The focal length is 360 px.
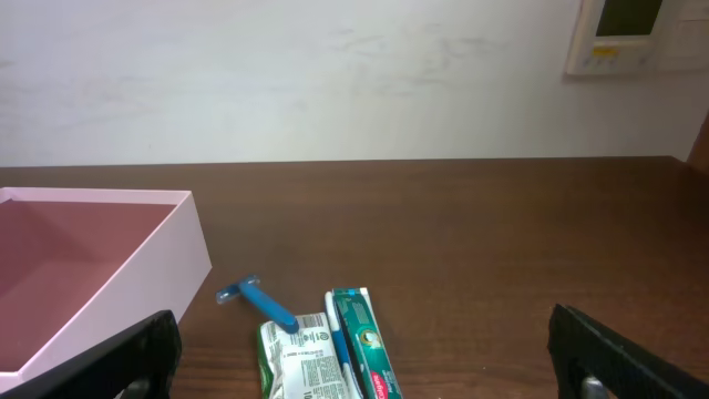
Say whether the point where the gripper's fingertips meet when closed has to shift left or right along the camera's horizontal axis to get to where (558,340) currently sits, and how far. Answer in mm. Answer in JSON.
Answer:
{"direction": "right", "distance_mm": 49}

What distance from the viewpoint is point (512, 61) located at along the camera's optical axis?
0.552 m

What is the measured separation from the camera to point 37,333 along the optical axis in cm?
30.5

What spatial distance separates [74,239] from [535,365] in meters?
0.449

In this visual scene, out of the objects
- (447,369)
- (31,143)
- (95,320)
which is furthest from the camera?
(31,143)

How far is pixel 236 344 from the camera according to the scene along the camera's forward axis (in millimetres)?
295

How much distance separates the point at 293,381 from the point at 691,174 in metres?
0.684

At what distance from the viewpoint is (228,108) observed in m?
0.587

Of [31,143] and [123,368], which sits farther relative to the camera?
[31,143]

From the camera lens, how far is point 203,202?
498 millimetres

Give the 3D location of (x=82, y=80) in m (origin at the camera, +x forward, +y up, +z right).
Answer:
(0.563, 0.186, -0.425)

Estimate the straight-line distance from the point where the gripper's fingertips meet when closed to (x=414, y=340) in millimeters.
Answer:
224

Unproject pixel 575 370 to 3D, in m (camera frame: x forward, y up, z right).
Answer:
(0.077, -0.037, 0.048)

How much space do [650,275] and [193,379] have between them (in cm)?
43.8

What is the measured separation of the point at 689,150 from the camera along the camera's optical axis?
623 millimetres

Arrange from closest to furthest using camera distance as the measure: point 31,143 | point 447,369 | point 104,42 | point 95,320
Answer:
point 95,320 < point 447,369 < point 104,42 < point 31,143

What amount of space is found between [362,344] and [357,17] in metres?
0.453

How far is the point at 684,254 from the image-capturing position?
39.1 centimetres

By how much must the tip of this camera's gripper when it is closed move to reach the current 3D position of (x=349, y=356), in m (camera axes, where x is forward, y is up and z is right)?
(0.177, -0.085, -0.001)

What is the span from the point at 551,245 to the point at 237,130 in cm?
49.3

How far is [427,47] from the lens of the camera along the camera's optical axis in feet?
1.785

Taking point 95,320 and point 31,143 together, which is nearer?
point 95,320

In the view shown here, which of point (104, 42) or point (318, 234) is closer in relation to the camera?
point (318, 234)

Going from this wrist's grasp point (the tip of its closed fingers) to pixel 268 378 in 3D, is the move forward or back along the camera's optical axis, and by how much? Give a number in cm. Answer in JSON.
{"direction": "forward", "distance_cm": 15.1}

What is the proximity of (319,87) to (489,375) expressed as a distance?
1.513ft

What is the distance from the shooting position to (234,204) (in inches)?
19.47

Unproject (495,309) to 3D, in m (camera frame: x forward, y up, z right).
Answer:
(0.324, -0.101, 0.131)
